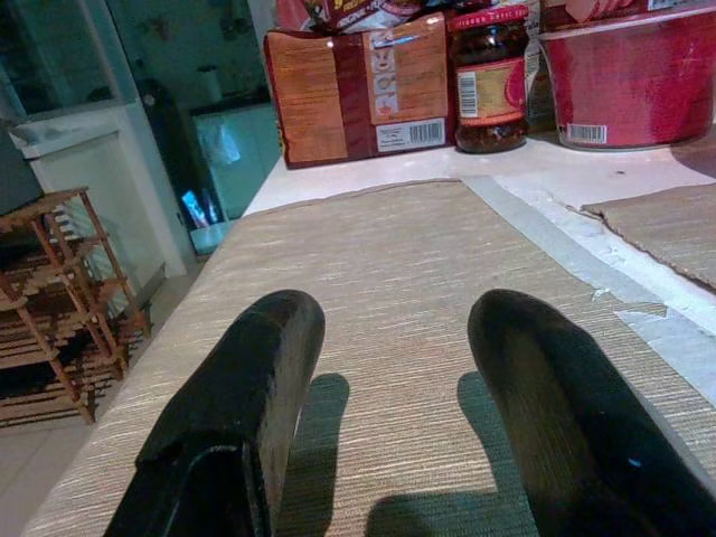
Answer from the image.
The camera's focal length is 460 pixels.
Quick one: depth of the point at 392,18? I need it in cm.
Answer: 39.5 cm
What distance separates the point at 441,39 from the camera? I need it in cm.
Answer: 39.0 cm
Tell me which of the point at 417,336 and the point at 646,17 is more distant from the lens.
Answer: The point at 646,17
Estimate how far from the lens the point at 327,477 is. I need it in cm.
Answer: 11.7 cm
